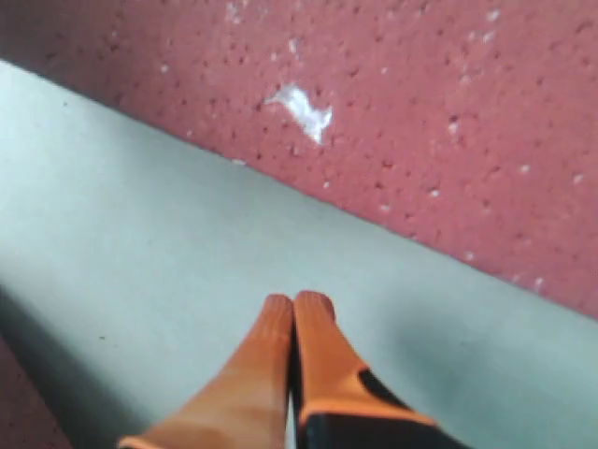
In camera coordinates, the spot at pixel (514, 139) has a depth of 10 cm.
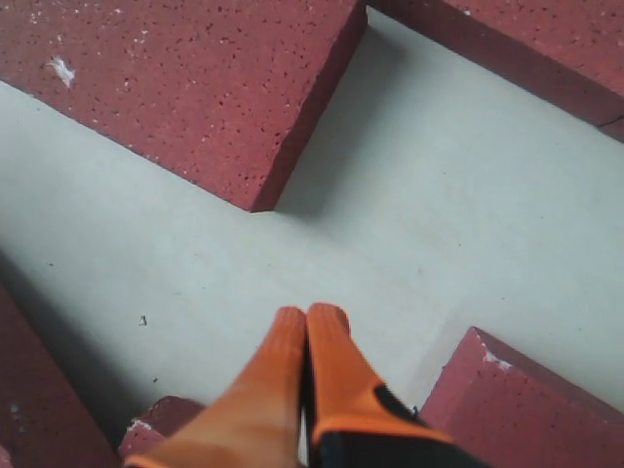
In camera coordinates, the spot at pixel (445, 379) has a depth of 25 cm.
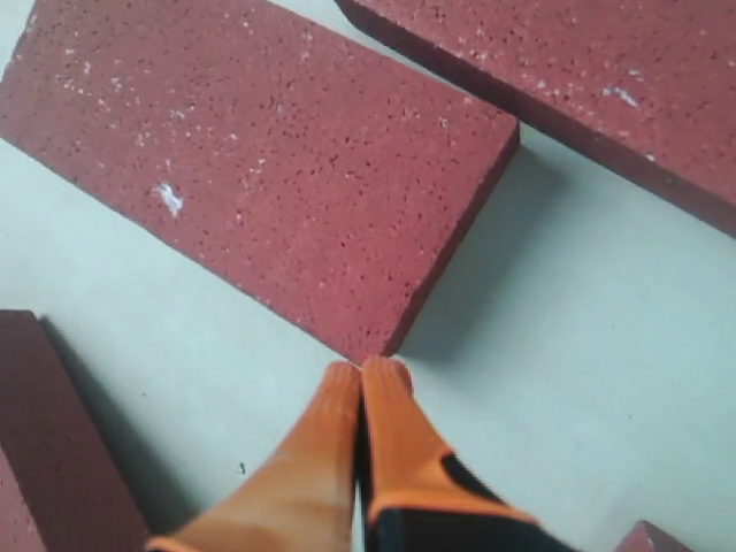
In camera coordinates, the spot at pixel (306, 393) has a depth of 29 cm.
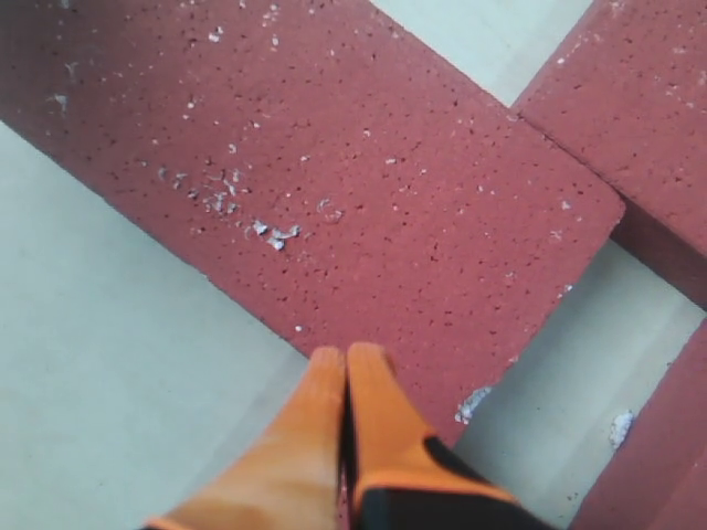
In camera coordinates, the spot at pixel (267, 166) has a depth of 20 cm.
